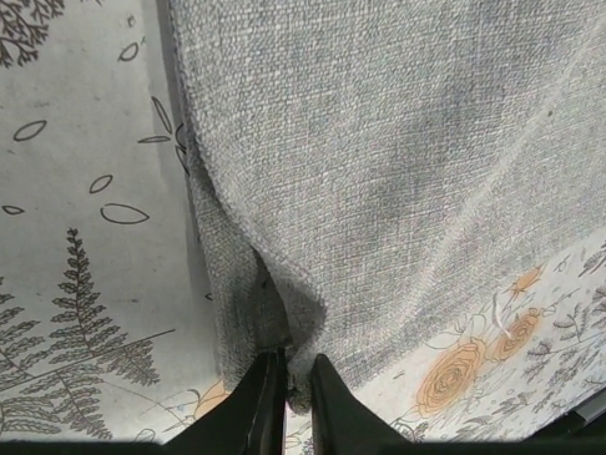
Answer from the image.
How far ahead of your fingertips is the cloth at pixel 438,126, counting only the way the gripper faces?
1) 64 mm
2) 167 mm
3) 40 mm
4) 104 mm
3)
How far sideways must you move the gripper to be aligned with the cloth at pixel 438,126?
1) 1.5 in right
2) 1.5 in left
1)
